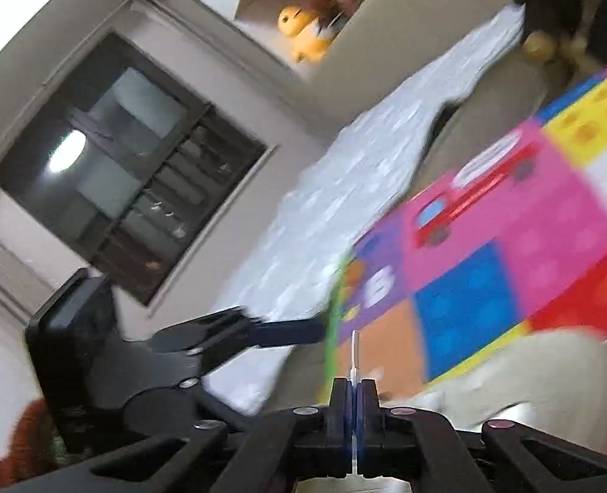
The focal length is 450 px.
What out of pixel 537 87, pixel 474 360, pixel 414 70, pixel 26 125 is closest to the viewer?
pixel 474 360

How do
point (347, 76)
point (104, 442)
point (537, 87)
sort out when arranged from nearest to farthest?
point (104, 442), point (537, 87), point (347, 76)

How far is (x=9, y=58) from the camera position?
2036mm

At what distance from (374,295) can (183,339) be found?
22.5 centimetres

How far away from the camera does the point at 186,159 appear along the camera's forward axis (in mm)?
2943

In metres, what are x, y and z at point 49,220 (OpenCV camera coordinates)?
(-1.709, -0.205, 2.676)

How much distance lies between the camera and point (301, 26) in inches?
81.20

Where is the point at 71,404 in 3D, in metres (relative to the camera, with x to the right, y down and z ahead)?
(-0.128, 0.082, 0.210)

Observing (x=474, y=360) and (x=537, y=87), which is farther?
(x=537, y=87)

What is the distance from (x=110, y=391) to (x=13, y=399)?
2.528 metres

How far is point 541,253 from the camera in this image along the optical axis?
29.4cm

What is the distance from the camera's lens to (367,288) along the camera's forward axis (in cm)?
47.0

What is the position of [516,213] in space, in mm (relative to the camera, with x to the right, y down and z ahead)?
(175, -30, 342)

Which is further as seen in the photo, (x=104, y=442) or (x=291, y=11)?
(x=291, y=11)

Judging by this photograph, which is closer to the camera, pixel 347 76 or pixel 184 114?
pixel 347 76

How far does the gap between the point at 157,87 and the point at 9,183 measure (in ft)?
4.032

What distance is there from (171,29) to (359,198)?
2642mm

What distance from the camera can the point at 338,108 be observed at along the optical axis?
215.6 cm

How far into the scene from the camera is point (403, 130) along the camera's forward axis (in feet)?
3.319

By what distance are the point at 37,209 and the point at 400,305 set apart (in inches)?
116.45

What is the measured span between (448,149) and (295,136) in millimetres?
2339

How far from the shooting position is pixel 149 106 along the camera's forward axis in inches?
113.97

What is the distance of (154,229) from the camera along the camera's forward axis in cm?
286.4
